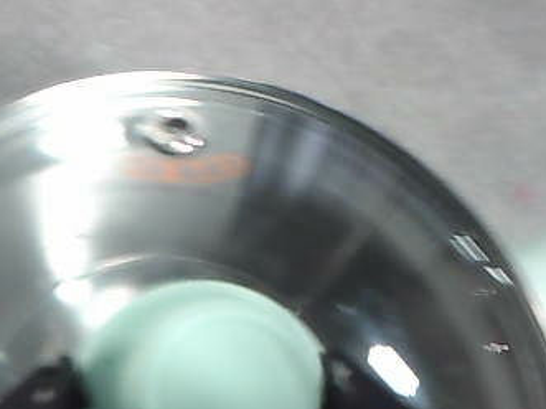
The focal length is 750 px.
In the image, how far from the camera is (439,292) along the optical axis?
0.576 ft

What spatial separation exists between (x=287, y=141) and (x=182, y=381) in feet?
0.267

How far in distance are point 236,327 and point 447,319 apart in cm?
7.9

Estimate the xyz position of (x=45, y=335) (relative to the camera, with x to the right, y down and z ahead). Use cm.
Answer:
(-6.3, 3.6, 20.2)

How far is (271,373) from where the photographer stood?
109 mm

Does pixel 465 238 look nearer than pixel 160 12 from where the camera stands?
Yes

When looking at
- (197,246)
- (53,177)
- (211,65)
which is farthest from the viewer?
(211,65)

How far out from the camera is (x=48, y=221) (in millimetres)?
172

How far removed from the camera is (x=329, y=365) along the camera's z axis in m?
0.116

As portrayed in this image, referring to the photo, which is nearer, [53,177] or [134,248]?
[53,177]

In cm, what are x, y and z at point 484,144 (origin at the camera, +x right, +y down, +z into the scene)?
(9.7, -2.8, 36.1)

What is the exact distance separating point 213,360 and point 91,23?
0.872ft

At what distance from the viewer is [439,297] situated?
0.577 ft

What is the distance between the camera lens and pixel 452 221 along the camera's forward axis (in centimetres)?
17.3

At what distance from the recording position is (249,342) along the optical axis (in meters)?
0.110

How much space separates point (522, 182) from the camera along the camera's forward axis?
357 mm

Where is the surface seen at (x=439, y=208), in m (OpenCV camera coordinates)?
(0.037, 0.001, 0.173)

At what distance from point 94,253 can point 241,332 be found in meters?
0.088

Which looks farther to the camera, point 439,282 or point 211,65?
point 211,65

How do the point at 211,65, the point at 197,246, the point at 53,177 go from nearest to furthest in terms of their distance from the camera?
the point at 53,177
the point at 197,246
the point at 211,65

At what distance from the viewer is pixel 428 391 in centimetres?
17.8

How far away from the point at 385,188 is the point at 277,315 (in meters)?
0.068

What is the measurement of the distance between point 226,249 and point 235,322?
74 mm
